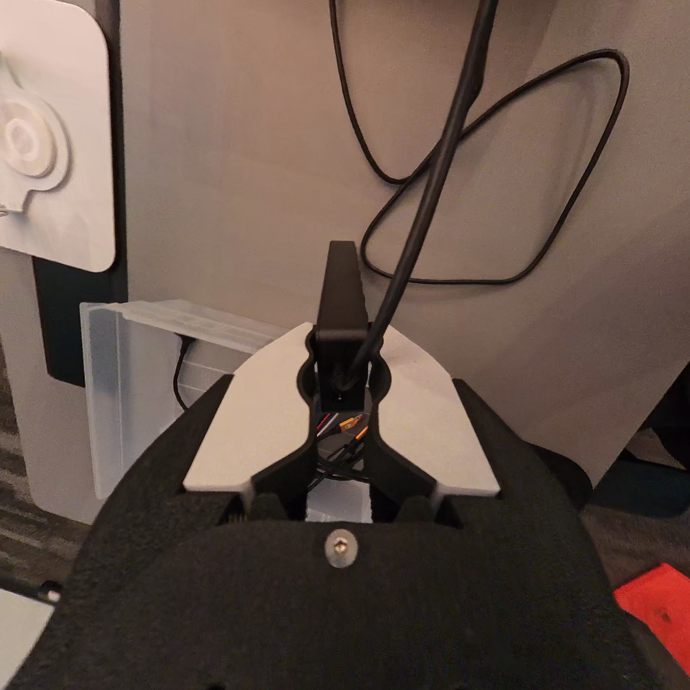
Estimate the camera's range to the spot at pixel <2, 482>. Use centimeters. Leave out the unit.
166.9
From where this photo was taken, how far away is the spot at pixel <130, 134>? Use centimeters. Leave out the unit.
27.6
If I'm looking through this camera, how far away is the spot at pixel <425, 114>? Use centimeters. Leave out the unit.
24.1
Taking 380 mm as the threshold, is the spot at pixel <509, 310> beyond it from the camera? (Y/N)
N.
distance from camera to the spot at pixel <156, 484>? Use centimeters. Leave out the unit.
6.2
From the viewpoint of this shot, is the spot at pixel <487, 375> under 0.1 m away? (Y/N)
N.
